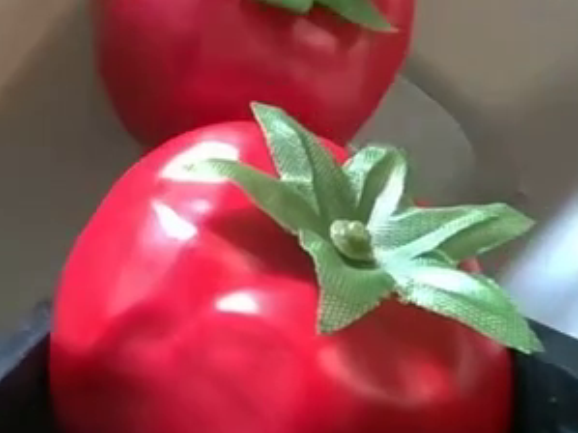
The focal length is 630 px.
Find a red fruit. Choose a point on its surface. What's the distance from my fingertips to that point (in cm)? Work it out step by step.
Where the fingertips would meet: at (276, 324), depth ≈ 10.9 cm
Red fruit: at (207, 51), depth ≈ 11.1 cm
Ahead = object depth − fingertip depth = 11.1 − 10.9 = 0.2 cm
Right of the fingertips ≈ -1.2 cm
Down from the fingertips ≈ -4.8 cm
Distance = √(ahead² + right² + down²) = √(0.2² + (-1.2)² + (-4.8)²) = 5.0 cm
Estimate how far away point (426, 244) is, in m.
0.08
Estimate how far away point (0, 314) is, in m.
0.15
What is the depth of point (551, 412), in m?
0.08
